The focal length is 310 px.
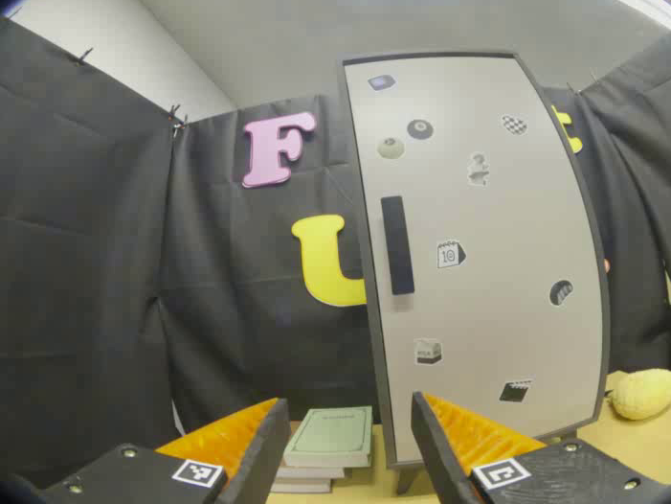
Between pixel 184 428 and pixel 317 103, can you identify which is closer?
pixel 184 428

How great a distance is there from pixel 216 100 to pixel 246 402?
282.7 cm

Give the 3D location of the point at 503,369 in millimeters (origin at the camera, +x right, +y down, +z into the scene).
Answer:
(255, 207, 387)

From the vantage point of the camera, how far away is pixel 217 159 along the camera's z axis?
1.14 m

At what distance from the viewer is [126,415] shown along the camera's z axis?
645 mm

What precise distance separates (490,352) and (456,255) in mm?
179

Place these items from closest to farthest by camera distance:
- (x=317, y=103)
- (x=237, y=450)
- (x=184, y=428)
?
(x=237, y=450) < (x=184, y=428) < (x=317, y=103)

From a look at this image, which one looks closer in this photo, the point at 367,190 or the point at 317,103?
the point at 367,190

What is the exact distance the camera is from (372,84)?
51.8 centimetres

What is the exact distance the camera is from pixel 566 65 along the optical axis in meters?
1.79

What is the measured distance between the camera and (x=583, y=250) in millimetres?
369

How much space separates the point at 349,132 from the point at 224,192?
0.74 metres

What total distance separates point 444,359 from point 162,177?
1267 mm

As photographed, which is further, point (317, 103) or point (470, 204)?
point (317, 103)

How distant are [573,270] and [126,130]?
144.0cm

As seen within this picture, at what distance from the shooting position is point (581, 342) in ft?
1.16

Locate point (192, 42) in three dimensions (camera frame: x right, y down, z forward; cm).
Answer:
(-123.6, -197.7, 177.7)

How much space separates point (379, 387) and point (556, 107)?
153.3cm

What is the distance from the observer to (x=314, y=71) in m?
2.41

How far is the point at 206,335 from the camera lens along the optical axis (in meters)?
0.96

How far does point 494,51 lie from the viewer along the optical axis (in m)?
0.47

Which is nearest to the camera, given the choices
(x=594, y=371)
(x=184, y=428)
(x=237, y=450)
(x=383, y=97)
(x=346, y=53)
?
(x=237, y=450)

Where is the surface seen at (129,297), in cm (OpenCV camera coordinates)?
(-69.0, 17.5, 84.6)
